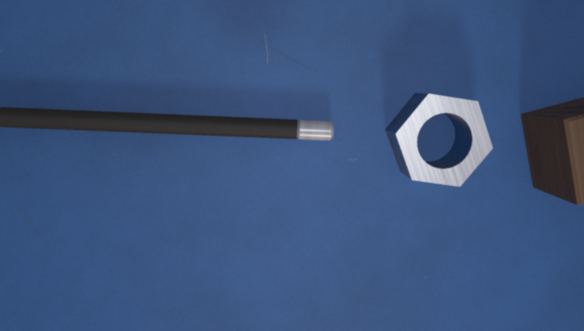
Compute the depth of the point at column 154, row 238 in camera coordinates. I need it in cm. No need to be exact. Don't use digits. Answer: Twenty centimetres.
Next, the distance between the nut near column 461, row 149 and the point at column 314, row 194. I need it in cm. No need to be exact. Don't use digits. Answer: Six centimetres.
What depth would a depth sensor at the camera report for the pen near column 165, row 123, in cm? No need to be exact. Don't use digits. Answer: Eighteen centimetres.
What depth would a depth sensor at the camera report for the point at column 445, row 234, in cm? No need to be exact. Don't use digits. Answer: Twenty centimetres.
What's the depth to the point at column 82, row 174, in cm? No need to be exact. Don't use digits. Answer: Nineteen centimetres.
